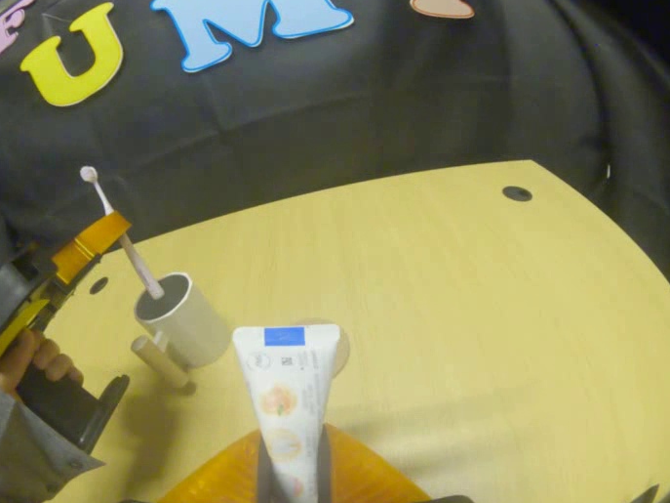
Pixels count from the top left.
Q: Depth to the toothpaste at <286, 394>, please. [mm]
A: around 100 mm
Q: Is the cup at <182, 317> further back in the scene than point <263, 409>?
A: yes
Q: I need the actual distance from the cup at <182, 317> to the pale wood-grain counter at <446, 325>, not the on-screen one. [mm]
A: around 274 mm
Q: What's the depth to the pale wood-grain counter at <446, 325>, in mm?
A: around 311 mm
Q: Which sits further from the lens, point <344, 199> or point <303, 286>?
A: point <344, 199>
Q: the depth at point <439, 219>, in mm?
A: around 475 mm
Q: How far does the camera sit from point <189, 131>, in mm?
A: around 558 mm
